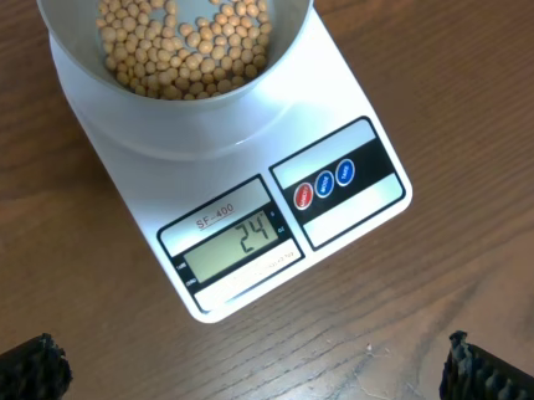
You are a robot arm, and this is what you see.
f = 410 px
Q: Measure how far the scale located at column 335, row 148 is from the gripper's fingertips. Roughly is fine.
A: 17 cm
